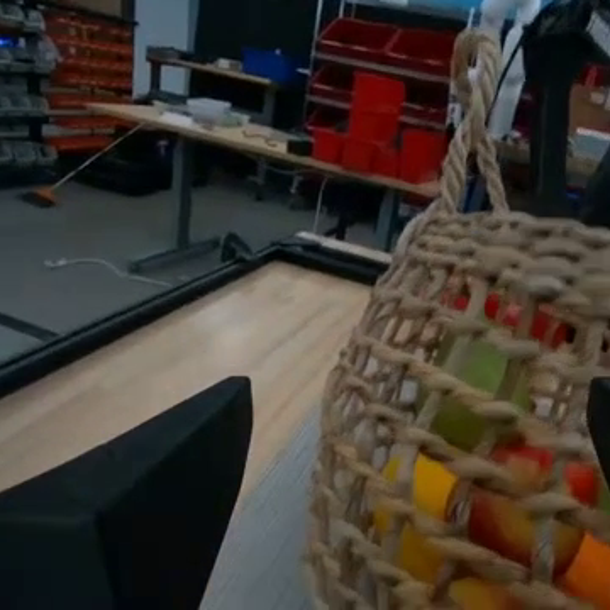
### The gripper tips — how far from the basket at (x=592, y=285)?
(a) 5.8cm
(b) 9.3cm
(b) 9.3cm

